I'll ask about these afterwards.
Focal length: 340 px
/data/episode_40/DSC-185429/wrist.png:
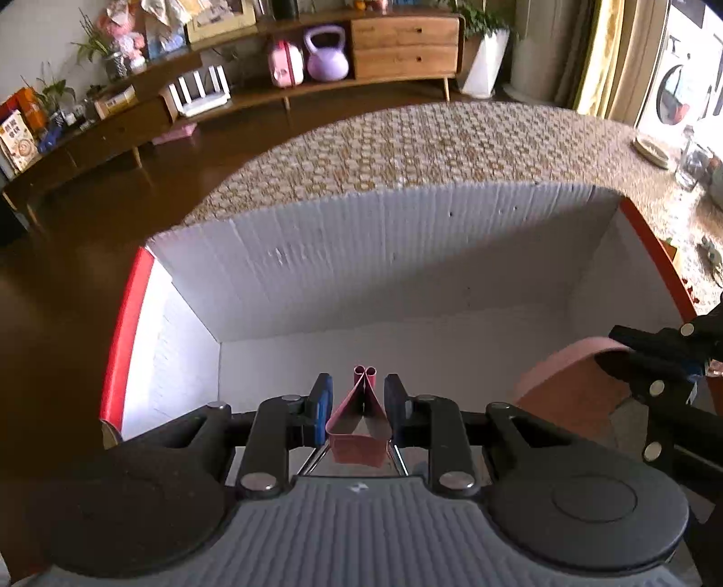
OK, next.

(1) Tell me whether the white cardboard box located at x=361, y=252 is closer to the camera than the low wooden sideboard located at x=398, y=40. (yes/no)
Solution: yes
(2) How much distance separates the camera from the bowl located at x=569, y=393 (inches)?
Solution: approx. 5 inches
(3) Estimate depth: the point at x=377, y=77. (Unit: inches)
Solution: approx. 51 inches
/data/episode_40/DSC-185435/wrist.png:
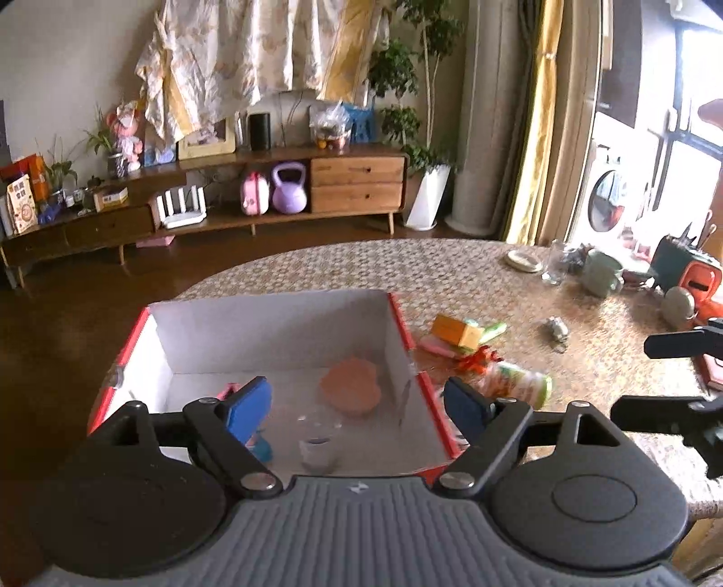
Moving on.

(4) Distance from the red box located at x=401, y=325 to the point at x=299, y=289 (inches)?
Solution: approx. 11 inches
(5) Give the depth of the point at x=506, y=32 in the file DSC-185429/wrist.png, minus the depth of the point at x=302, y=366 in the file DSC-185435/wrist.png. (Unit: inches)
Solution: 30 inches
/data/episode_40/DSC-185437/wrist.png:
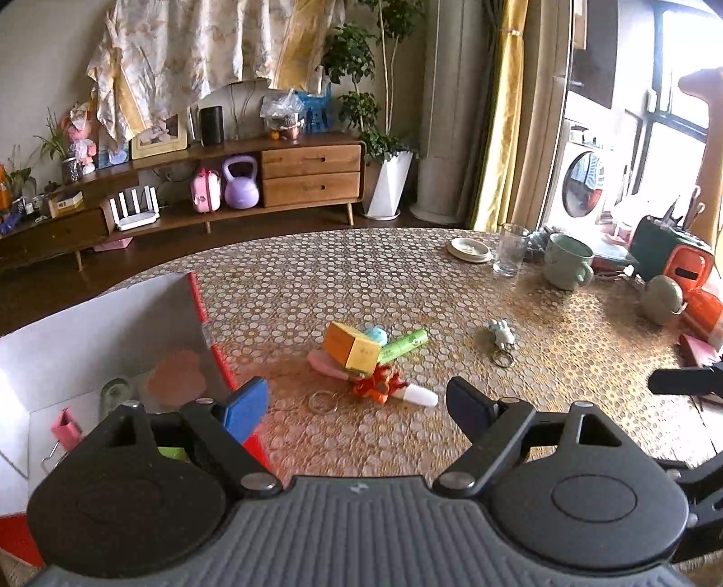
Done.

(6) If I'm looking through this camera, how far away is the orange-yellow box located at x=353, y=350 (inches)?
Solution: approx. 12 inches
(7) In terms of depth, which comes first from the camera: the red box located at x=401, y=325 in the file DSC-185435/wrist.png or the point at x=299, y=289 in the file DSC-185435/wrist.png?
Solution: the red box located at x=401, y=325 in the file DSC-185435/wrist.png
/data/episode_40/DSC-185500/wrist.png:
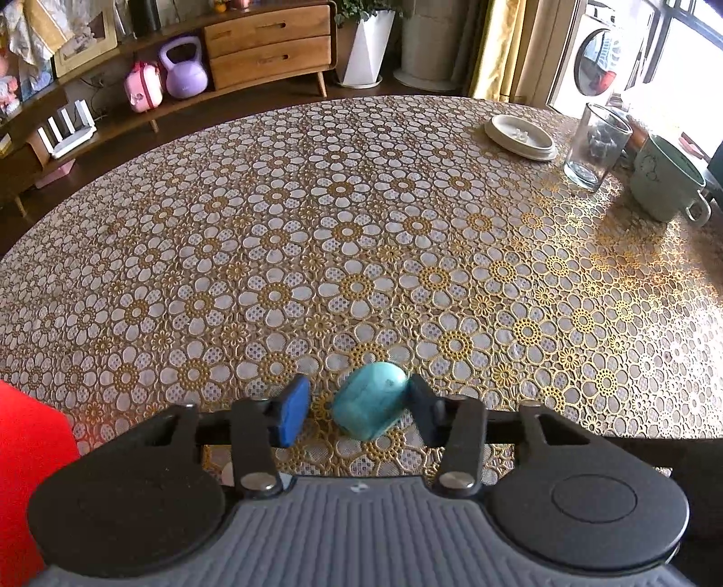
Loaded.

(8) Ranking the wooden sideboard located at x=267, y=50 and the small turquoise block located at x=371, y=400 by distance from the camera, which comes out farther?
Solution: the wooden sideboard
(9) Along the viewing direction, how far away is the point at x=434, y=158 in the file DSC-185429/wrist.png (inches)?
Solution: approx. 14 inches
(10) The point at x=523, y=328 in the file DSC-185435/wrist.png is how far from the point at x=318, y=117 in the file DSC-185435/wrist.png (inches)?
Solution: approx. 60 inches
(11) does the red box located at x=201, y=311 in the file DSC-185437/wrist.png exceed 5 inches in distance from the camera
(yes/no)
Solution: yes
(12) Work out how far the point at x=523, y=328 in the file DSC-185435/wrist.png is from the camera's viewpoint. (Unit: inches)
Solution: approx. 20 inches
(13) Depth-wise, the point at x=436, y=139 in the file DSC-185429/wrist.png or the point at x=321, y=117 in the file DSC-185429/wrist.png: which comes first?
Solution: the point at x=436, y=139 in the file DSC-185429/wrist.png
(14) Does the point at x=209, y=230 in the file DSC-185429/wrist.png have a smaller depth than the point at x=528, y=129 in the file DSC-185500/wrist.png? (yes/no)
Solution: yes
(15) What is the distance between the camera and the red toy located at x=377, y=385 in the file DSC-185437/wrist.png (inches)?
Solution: approx. 12 inches
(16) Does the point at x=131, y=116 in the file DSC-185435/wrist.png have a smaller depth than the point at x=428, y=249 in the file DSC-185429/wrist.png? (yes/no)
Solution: no
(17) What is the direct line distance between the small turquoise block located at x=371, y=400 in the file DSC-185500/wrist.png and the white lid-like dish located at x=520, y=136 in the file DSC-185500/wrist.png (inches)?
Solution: approx. 13 inches
